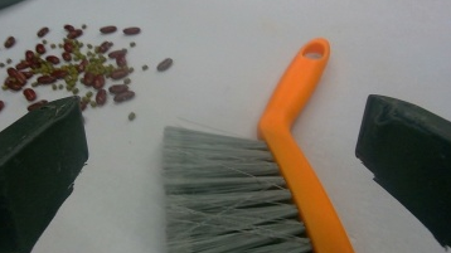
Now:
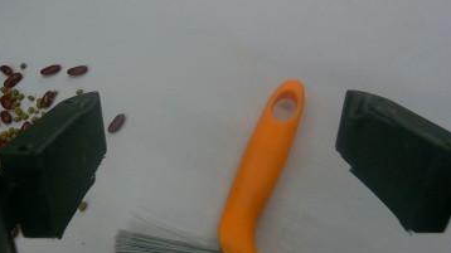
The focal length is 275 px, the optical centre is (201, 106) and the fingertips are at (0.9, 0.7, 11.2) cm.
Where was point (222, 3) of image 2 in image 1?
out of view
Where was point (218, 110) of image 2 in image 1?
[253, 60]
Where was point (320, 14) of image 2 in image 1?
[340, 8]
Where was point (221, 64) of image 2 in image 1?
[255, 33]
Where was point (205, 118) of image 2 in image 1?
[242, 65]
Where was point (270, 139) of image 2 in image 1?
[303, 68]
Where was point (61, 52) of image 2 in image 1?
[117, 19]
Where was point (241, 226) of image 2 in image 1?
[279, 120]
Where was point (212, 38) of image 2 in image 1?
[247, 17]
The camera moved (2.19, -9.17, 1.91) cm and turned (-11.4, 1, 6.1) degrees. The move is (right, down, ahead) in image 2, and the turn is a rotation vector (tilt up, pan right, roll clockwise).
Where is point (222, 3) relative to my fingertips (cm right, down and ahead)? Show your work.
Same point in image 1: out of view, so can't triangulate
Depth ≈ 26.5 cm
Right of the camera = (x - centre x) * depth / focal length = (222 - 201) * 26.5 / 275 = 2.0 cm
Down from the camera = (y - centre y) * depth / focal length = (3 - 106) * 26.5 / 275 = -9.9 cm
From the fingertips = (right, down, depth) - fingertips = (2.0, -9.9, 26.5) - (0.9, 0.7, 11.2) = (1.1, -10.6, 15.3) cm
Between the fingers? no
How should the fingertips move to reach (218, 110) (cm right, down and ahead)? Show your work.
Same point in image 1: (253, 60)
Lens distortion: small
Without the rotation = (253, 60) rotated by (11.4, -1, -6.1) degrees = (242, -4)
Shift in y = -4 - 110 = -114 px
Pixels from centre = -4 - 106 = -110 px
Depth = (focal length * move down - pixels from centre * move ahead) / shift = (275 * (-9.17) - (-110) * 1.91) / (-114) = (-2521.75 - (-210.1)) / (-114) = -2311.65 / (-114) = 20.3 cm
Right of the camera = (x - centre x) * depth / focal length = (218 - 201) * 20.3 / 275 = 1.3 cm
Down from the camera = (y - centre y) * depth / focal length = (110 - 106) * 20.3 / 275 = 0.3 cm
From the fingertips = (right, down, depth) - fingertips = (1.3, 0.3, 20.3) - (0.9, 0.7, 11.2) = (0.4, -0.4, 9.1) cm
Between the fingers? no
